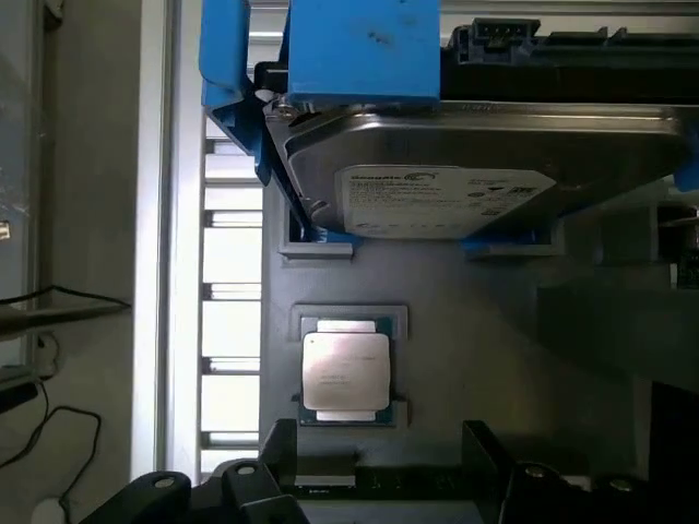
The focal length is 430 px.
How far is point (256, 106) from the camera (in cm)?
8.3
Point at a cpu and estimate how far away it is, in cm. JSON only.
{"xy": [346, 372], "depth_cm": 20.5}
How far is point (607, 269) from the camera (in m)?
0.221
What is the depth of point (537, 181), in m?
0.114
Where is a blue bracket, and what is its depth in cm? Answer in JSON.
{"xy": [366, 55], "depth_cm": 7.1}
